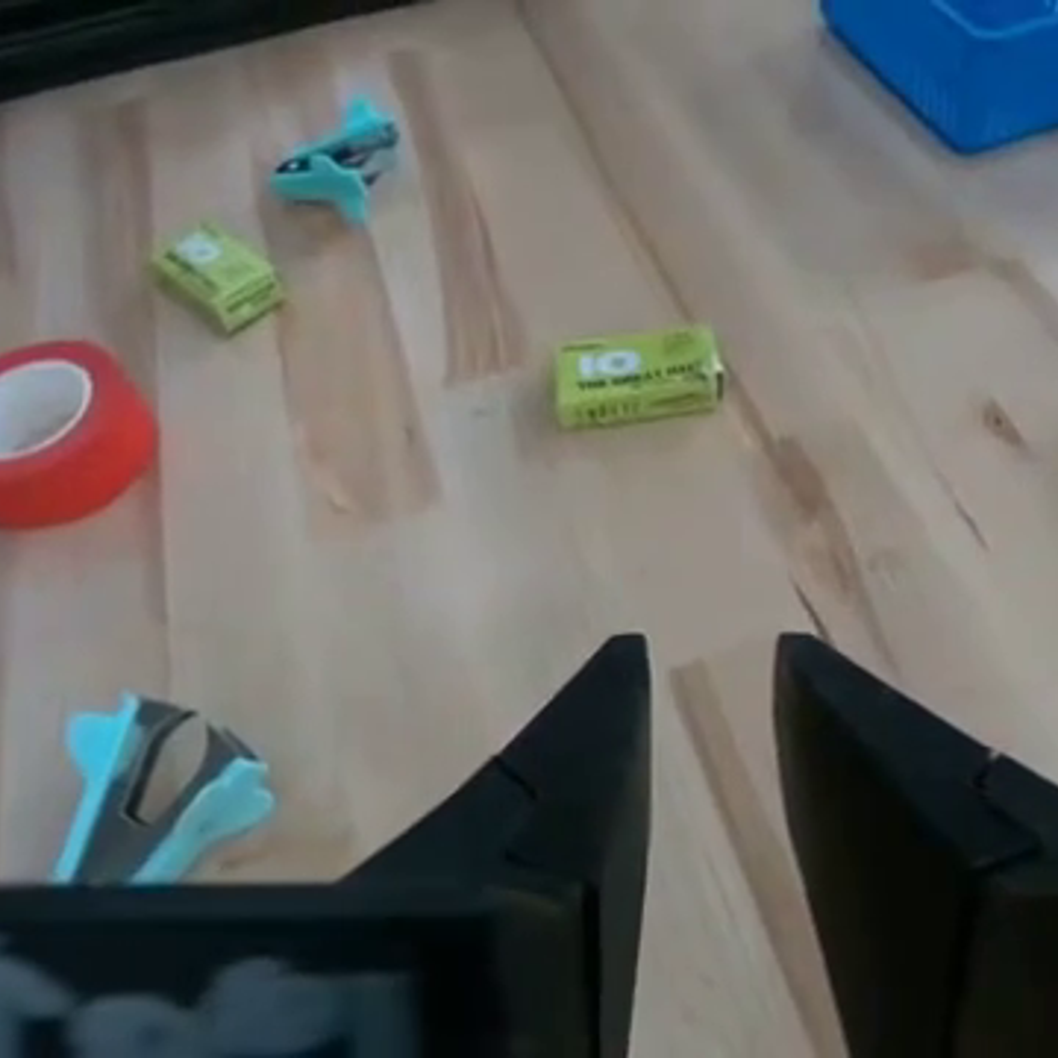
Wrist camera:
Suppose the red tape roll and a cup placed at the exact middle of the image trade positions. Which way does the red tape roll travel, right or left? right
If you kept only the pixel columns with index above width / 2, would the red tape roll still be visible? no
